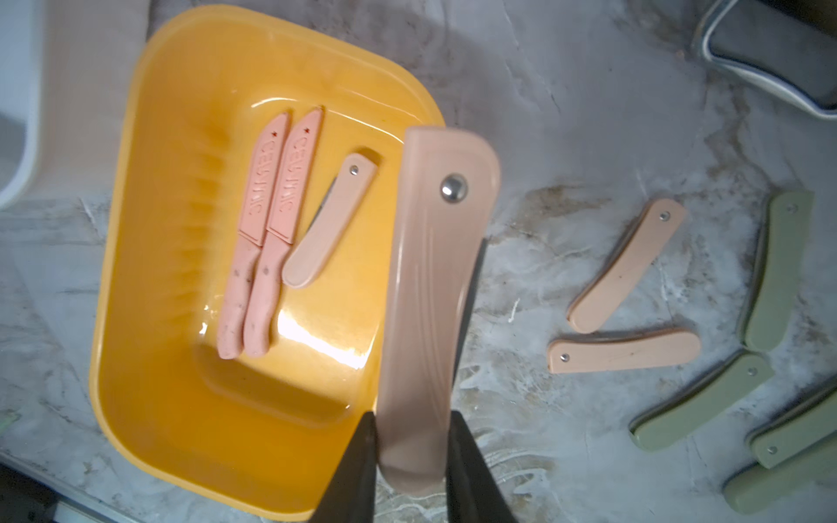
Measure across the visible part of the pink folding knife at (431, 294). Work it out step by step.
Physical size: about 8.9 cm
Endpoints: (402, 491), (456, 129)
Size in the image = sqrt((456 - 402)^2 + (491 - 129)^2) = 366 px
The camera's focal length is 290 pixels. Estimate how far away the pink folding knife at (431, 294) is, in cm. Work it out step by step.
Depth = focal length * physical size / size in the image = 290 * 8.9 / 366 = 7.1 cm
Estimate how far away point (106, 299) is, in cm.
15.3
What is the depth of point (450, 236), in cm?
6.4
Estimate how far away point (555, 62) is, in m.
0.187
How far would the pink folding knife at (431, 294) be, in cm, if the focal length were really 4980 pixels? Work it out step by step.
Depth = focal length * physical size / size in the image = 4980 * 8.9 / 366 = 121.1 cm
